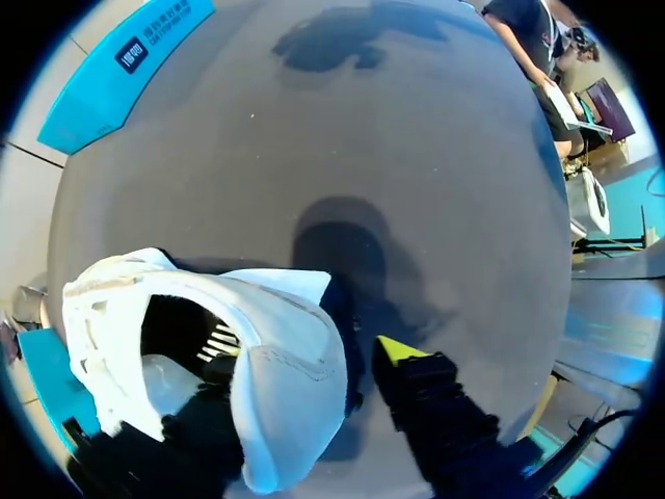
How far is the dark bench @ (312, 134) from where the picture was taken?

16 cm.

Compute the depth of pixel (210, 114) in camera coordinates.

16 cm.

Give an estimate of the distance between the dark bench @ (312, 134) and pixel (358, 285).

13 cm.

